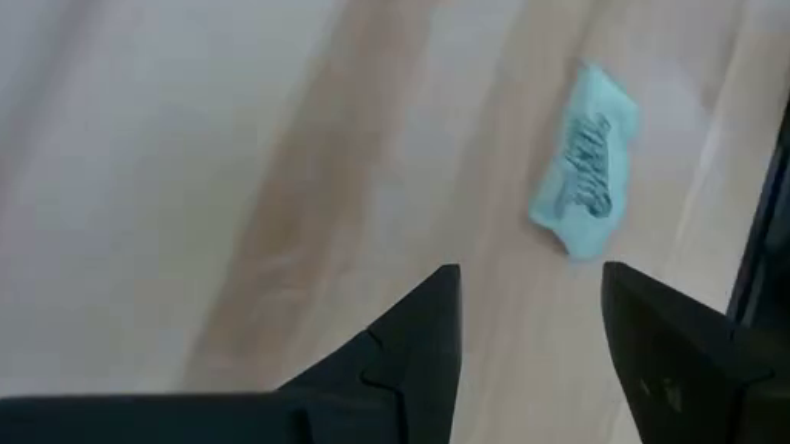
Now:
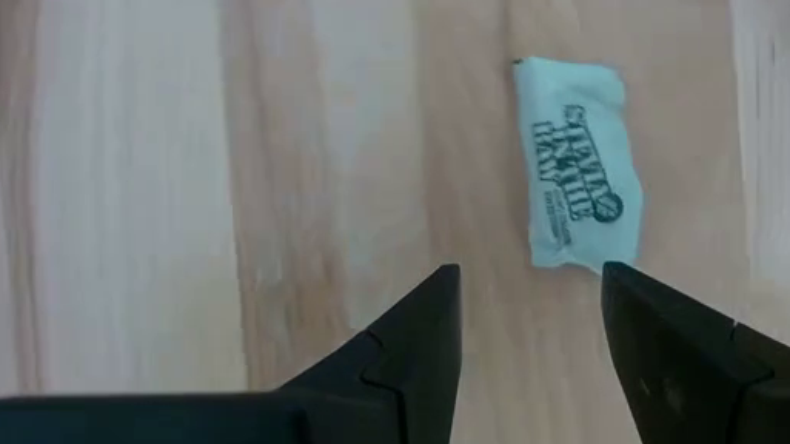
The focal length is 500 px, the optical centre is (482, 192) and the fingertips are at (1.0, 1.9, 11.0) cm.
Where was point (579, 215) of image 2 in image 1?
[581, 200]
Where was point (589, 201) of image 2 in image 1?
[592, 193]
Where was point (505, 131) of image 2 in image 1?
[550, 114]
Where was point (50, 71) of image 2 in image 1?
out of view
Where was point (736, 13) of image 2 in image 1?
[714, 120]
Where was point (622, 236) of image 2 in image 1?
[602, 230]
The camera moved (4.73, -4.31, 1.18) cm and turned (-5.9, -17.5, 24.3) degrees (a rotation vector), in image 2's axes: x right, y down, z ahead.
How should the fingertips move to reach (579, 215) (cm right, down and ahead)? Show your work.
In image 1: (581, 200)
Lens distortion: small
With the camera's turn undone = (581, 200) rotated by (5.9, 17.5, -24.3) degrees = (734, 66)
Parallax in x = 734 − 579 = 155 px
Pixels from centre = 734 − 482 = 252 px
Depth = (focal length × move right − pixels from centre × move ahead) / parallax = (500 × 4.73 − 252 × 1.18) / 155 = (2365 − 297.36) / 155 = 2067.64 / 155 = 13.3 cm
Right of the camera = (x − centre x) × depth / focal length = (579 − 482) × 13.3 / 500 = 2.6 cm
Down from the camera = (y − centre y) × depth / focal length = (215 − 192) × 13.3 / 500 = 0.6 cm
Offset = (right, down, depth) − fingertips = (2.6, 0.6, 13.3) − (1.0, 1.9, 11.0) = (1.6, -1.3, 2.3) cm
Between the fingers? no
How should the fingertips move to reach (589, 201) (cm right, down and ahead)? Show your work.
In image 1: (592, 193)
Lens distortion: small
With the camera's turn undone = (592, 193) rotated by (5.9, 17.5, -24.3) degrees = (744, 53)
Parallax in x = 744 − 589 = 155 px
Pixels from centre = 744 − 482 = 262 px
Depth = (focal length × move right − pixels from centre × move ahead) / parallax = (500 × 4.73 − 262 × 1.18) / 155 = (2365 − 309.16) / 155 = 2055.84 / 155 = 13.3 cm
Right of the camera = (x − centre x) × depth / focal length = (589 − 482) × 13.3 / 500 = 2.8 cm
Down from the camera = (y − centre y) × depth / focal length = (201 − 192) × 13.3 / 500 = 0.2 cm
Offset = (right, down, depth) − fingertips = (2.8, 0.2, 13.3) − (1.0, 1.9, 11.0) = (1.8, -1.7, 2.3) cm
Between the fingers? no
